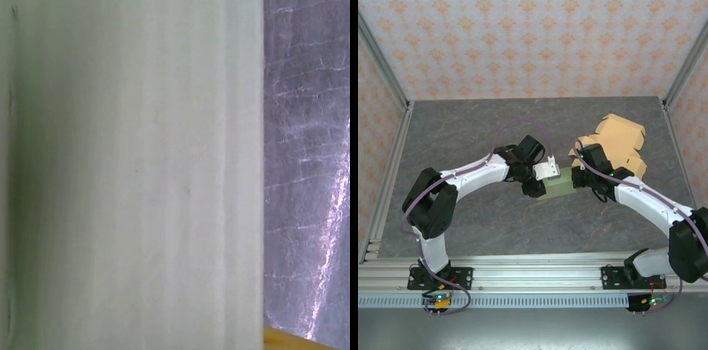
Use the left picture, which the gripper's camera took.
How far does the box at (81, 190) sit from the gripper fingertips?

0.052 metres

